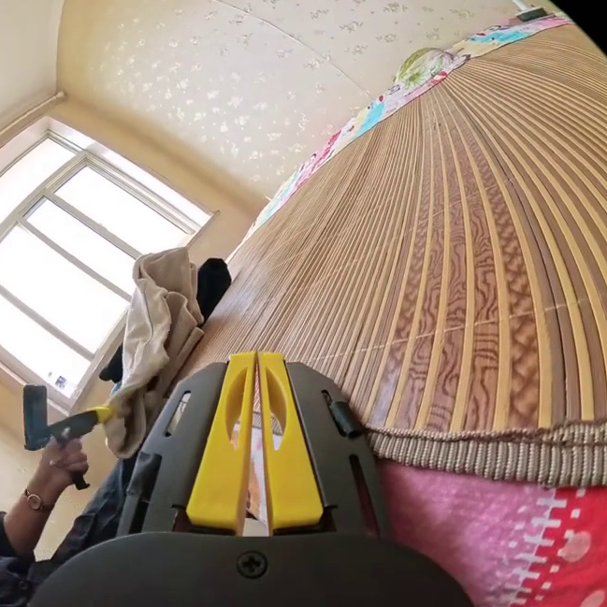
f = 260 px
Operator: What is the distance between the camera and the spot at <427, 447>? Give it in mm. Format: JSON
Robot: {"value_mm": 82}
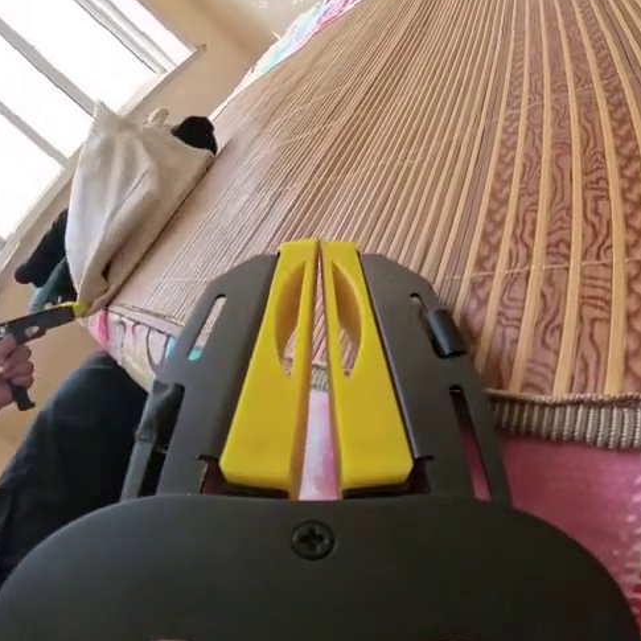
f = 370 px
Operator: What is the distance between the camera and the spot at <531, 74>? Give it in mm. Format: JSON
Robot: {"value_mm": 161}
